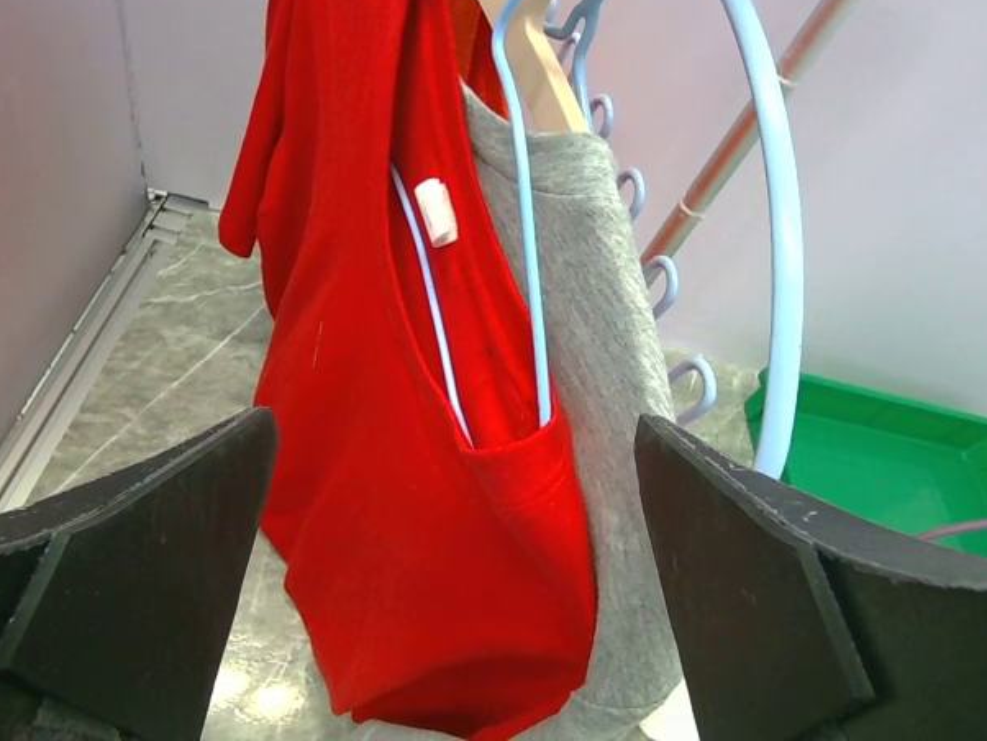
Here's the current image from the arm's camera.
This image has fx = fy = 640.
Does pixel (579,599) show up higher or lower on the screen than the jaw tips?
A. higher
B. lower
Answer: B. lower
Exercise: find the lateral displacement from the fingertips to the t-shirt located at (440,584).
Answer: left by 1.2 centimetres
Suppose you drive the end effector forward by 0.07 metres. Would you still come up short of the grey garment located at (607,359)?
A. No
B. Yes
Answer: A. No
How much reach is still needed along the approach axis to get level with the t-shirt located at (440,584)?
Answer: 1.8 centimetres
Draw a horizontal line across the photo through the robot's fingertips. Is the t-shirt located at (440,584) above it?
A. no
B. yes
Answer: A. no
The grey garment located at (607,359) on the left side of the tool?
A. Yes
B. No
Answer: B. No
